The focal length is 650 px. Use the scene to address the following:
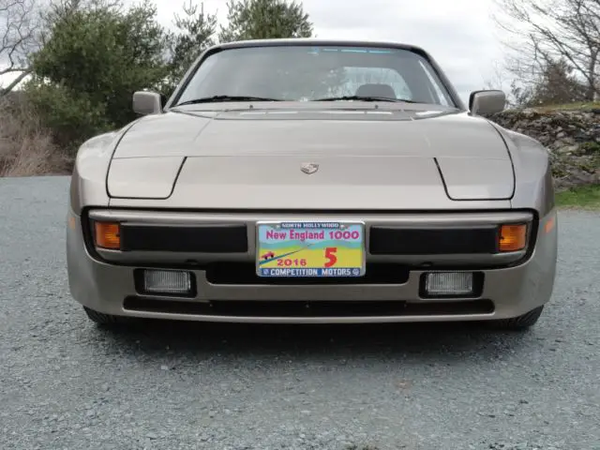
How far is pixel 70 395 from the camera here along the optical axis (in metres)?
2.03

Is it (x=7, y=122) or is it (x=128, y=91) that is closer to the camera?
(x=7, y=122)

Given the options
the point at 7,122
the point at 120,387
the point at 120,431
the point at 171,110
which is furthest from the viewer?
the point at 7,122

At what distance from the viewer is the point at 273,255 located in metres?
2.06

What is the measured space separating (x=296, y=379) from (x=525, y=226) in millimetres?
916

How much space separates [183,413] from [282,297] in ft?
1.59

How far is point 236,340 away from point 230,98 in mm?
1249

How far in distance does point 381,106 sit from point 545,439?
1738 millimetres

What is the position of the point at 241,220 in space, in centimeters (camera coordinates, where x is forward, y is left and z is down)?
(206, 19, -1)

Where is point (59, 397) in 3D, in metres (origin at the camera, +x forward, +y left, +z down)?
(2.01, 0.75, 0.54)

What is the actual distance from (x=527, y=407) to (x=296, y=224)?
0.90 metres

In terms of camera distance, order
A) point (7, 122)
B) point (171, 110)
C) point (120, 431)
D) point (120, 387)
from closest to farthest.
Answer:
point (120, 431), point (120, 387), point (171, 110), point (7, 122)

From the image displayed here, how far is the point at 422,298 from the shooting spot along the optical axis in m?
2.16

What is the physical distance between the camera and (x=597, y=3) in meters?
12.3

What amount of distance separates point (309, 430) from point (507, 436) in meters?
0.54

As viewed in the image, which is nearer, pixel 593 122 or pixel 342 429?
pixel 342 429

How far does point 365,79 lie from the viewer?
334 cm

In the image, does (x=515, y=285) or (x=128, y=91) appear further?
(x=128, y=91)

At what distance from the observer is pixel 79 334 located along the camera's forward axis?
8.76 ft

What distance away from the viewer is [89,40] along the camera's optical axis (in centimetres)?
1859

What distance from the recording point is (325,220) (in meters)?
2.05

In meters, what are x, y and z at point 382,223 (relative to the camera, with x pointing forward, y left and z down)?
(2.07, -0.27, 0.00)

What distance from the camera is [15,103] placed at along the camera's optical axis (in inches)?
695
